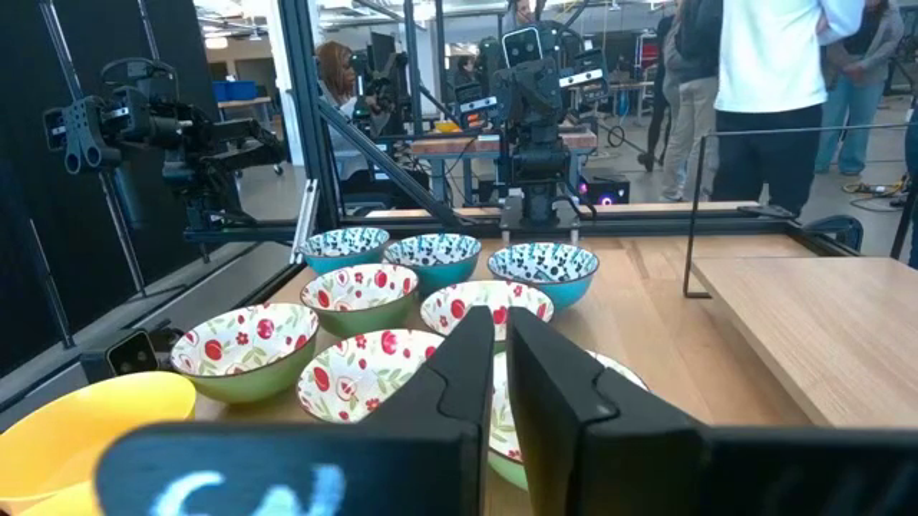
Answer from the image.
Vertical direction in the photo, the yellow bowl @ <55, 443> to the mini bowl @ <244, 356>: up.
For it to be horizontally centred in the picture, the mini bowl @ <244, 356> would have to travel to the right.
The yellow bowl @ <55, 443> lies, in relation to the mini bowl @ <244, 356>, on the left side of it in the image.
